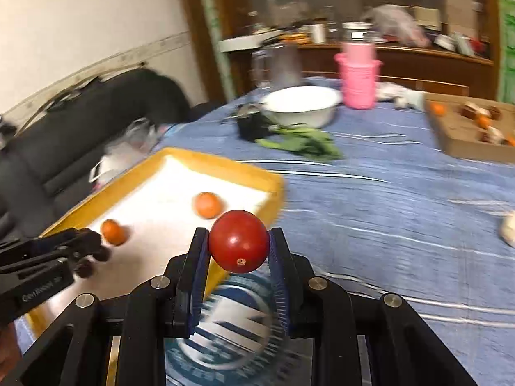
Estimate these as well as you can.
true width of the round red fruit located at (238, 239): 2.7cm
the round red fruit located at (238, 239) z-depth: 10.4cm
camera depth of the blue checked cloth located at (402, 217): 23.4cm
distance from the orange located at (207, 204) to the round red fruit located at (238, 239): 19.8cm
